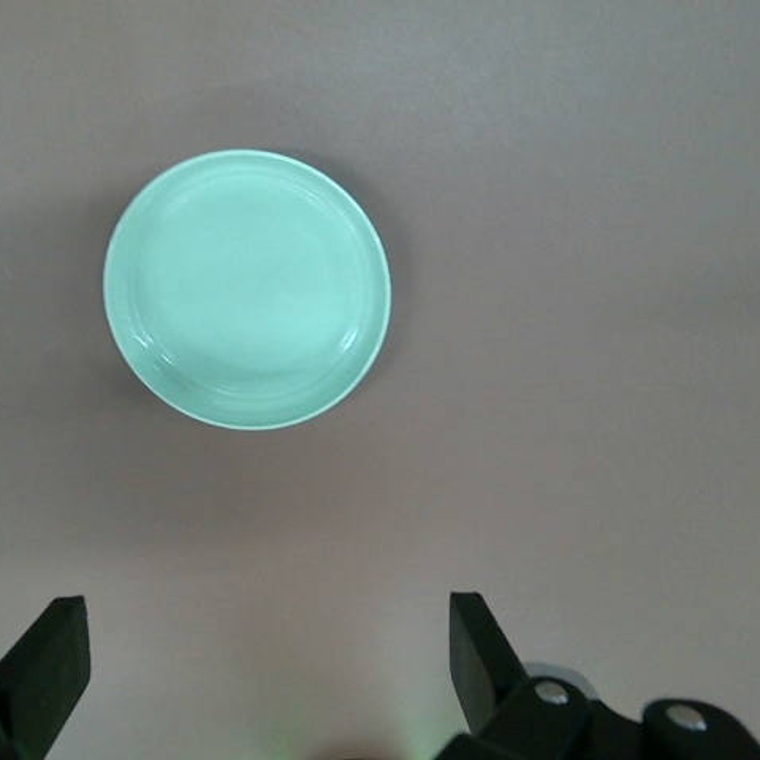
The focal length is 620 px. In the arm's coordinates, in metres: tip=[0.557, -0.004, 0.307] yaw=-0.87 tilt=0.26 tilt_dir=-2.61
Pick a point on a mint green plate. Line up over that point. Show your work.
Mint green plate: pixel (247, 277)
Spot straight below the gripper: (308, 311)
Error right in the image ≈ -0.043 m
Error up in the image ≈ 0.025 m
Image right, in the arm's axes = (cos(yaw), sin(yaw)) = (cos(-0.87), sin(-0.87)) = (0.645, -0.764)
Image up, in the arm's axes = (-sin(yaw), cos(yaw)) = (0.764, 0.645)
Move = error right · image right + error up · image up = -0.043 · (0.645, -0.764) + 0.025 · (0.764, 0.645) = (-0.009, 0.049) m
Goal = tip + move = (0.557, -0.004) + (-0.009, 0.049) = (0.548, 0.045) m
Length of the move = √((-0.009)² + 0.049²) = 0.050 m
Lined up before moving (within 0.02 m)? 0.050 ≥ 0.02, so no
